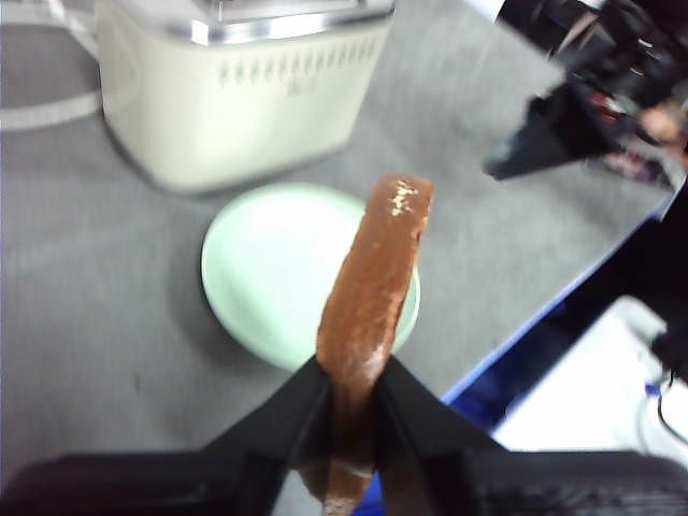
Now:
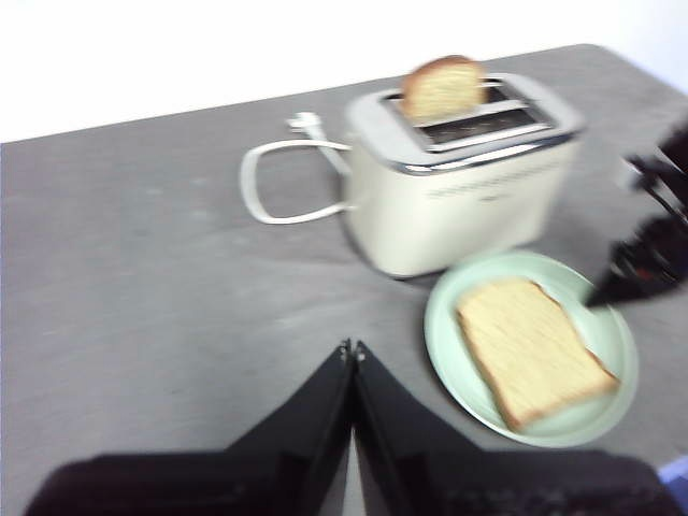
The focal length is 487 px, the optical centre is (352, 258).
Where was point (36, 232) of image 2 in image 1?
out of view
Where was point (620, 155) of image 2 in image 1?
[420, 61]
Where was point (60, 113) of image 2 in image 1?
out of view
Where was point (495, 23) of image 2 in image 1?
out of view
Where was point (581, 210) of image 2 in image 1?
[385, 116]
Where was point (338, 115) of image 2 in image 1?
out of view
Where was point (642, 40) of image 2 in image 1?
out of view
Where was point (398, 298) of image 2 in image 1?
[184, 217]
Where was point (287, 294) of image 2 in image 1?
[18, 218]
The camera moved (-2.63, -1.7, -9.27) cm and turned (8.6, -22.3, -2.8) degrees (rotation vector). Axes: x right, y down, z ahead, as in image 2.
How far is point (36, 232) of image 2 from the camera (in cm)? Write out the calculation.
In image 1: out of view, so can't triangulate
Depth by eye ~ 64.1 cm
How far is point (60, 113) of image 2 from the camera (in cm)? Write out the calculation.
In image 1: out of view, so can't triangulate
Depth by eye ~ 76.7 cm
